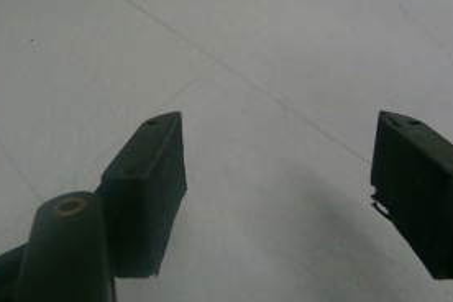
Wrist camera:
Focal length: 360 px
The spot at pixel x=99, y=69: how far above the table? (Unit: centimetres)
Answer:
0.0
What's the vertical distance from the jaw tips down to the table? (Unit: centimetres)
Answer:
2.9
